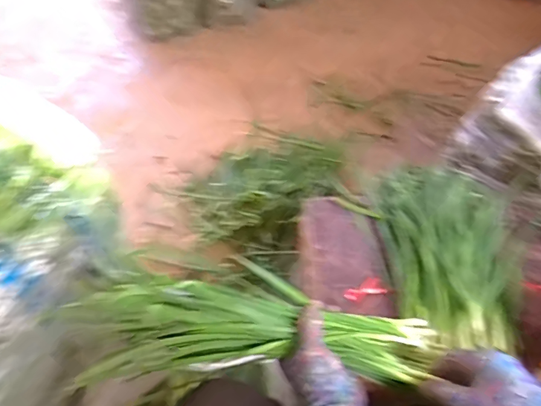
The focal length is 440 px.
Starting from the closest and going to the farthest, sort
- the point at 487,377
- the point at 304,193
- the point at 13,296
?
1. the point at 487,377
2. the point at 13,296
3. the point at 304,193

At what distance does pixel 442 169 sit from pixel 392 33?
694 mm

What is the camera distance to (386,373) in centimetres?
50.1

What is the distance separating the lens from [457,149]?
106.5cm

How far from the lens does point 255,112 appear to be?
4.950 feet

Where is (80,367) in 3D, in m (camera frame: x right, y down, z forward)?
(-0.323, 0.279, 0.755)

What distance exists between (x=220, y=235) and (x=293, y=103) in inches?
22.83

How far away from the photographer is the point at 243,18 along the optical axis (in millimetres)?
1898

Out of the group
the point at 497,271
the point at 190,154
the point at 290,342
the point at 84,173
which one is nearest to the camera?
the point at 290,342

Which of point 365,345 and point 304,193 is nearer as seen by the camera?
point 365,345

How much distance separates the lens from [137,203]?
1.269 meters

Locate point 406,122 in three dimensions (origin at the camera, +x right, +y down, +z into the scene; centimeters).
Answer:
(46.3, -27.2, 151.0)

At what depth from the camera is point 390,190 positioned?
2.941ft

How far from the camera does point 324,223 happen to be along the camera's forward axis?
0.897 meters

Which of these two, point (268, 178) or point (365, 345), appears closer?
point (365, 345)

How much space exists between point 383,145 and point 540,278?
0.725 metres

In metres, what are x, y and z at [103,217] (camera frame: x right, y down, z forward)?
(-0.267, 0.023, 0.710)

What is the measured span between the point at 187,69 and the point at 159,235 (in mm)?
822

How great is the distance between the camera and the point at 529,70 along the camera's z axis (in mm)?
913

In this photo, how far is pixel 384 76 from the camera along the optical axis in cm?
162.4

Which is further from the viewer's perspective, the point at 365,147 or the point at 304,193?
the point at 365,147

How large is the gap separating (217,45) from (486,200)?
4.308 feet
